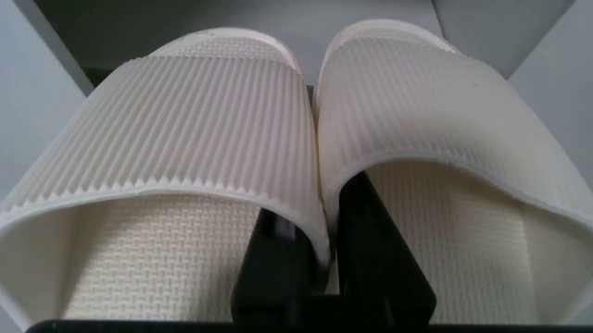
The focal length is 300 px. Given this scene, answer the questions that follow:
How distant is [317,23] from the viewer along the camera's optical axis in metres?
0.306

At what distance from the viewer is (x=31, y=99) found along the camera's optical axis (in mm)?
203

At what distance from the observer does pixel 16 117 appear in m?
0.221

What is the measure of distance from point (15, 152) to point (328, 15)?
0.319 metres

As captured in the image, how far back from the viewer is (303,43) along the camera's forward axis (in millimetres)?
291

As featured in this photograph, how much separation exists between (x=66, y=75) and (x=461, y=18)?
0.282 meters

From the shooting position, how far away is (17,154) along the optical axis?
262 mm

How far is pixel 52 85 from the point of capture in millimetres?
191

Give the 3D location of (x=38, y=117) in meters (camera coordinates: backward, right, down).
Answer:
(-0.219, -0.186, -0.035)

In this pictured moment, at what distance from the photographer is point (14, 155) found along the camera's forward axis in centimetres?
26.4

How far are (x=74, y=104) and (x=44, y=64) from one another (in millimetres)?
33

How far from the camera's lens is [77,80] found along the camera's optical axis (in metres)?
0.189

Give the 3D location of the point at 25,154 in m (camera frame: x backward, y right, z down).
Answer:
(-0.262, -0.235, -0.010)

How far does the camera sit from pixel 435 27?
29.2 cm

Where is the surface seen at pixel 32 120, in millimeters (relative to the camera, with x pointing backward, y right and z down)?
(-222, -194, -33)
